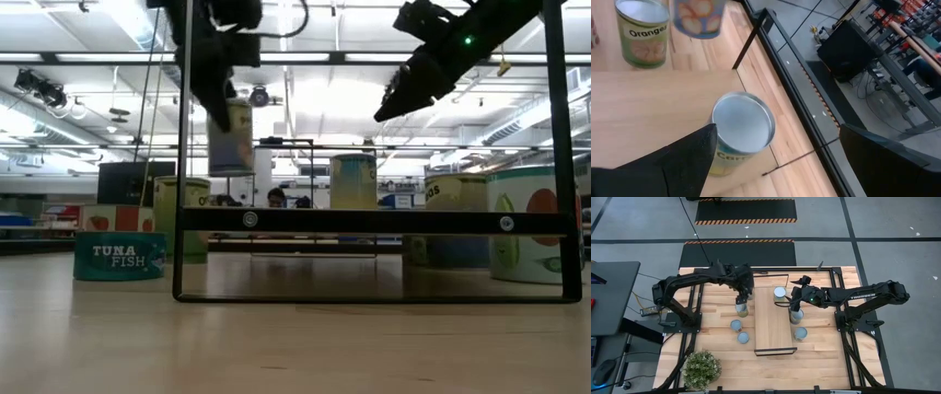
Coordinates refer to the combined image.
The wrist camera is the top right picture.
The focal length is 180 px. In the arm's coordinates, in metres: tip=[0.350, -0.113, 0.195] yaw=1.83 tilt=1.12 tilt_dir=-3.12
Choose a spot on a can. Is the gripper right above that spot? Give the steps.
Can: pixel (743, 129)
Spot straight below the gripper: (716, 188)
Error right in the picture ~ -0.004 m
Error up in the picture ~ 0.033 m
Picture right, in the arm's axes = (cos(yaw), sin(yaw)) = (cos(1.83), sin(1.83)) = (-0.256, 0.967)
Picture up, in the arm's axes = (-sin(yaw), cos(yaw)) = (-0.967, -0.256)
Move = error right * picture right + error up * picture up = -0.004 * (-0.256, 0.967) + 0.033 * (-0.967, -0.256) = (-0.031, -0.012) m
New position = tip + move = (0.350, -0.113) + (-0.031, -0.012) = (0.319, -0.125) m
Distance to move = sqrt((-0.031)**2 + (-0.012)**2) = 0.033 m
Lined up (within 0.02 m)? 0.033 >= 0.02, so no
